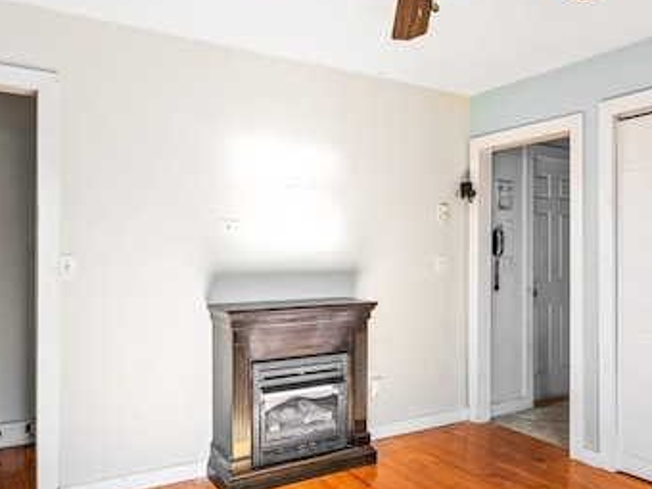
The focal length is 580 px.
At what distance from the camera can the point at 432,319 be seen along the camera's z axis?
426 cm

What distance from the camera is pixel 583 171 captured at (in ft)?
11.5

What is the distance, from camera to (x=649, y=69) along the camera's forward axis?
3157 millimetres

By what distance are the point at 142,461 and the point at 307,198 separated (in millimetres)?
1803

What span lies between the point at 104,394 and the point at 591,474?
9.09 feet

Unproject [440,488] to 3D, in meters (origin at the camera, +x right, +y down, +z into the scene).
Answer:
(0.63, 1.34, 3.12)

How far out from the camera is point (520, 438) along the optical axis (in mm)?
3934

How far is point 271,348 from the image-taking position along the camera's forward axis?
330 centimetres

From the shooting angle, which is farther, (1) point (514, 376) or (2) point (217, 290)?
(1) point (514, 376)

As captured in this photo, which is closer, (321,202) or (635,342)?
(635,342)

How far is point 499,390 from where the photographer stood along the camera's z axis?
453 centimetres

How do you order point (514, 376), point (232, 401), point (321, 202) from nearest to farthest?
point (232, 401)
point (321, 202)
point (514, 376)

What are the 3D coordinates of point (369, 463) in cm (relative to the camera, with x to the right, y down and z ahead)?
(27, 133, 350)

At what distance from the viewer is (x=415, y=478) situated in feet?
10.7

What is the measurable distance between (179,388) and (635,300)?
2.68 m

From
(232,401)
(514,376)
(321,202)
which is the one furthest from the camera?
(514,376)

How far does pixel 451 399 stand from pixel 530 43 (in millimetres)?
2559

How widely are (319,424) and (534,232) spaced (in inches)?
99.2

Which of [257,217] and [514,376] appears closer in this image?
[257,217]

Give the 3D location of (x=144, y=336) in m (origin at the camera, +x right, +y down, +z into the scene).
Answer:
(-0.98, 0.51, 3.29)

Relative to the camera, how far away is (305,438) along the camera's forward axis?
340 centimetres

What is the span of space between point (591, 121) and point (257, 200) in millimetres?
2103

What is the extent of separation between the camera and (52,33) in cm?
311
